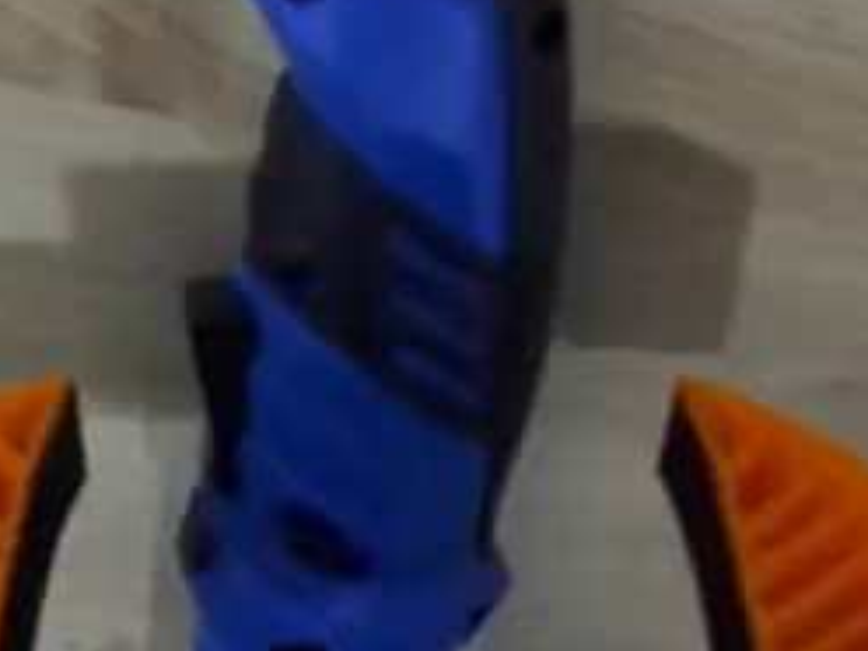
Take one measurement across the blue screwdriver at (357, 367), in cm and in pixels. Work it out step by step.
Actual size ≈ 5.4 cm
Opposite edges: (193, 346), (533, 391)
Size in the image = √((533 - 193)² + (391 - 346)²) = 343 px
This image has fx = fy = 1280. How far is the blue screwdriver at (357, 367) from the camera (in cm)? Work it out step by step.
Distance from the camera = focal length · actual size / size in the image = 1280 · 5.4 / 343 = 20.2 cm
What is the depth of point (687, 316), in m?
0.232
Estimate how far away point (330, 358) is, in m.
0.193
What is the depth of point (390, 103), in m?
0.174
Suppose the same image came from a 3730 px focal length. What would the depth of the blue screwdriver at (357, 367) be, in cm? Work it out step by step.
Distance from the camera = focal length · actual size / size in the image = 3730 · 5.4 / 343 = 58.7 cm
